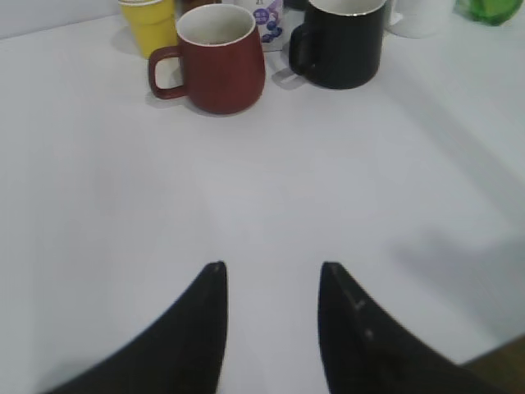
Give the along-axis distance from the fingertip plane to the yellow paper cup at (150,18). 0.390 meters.
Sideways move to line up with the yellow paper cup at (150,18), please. Left: 0.130 meters.
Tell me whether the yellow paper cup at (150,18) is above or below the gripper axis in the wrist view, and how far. Up: 0.085 meters.
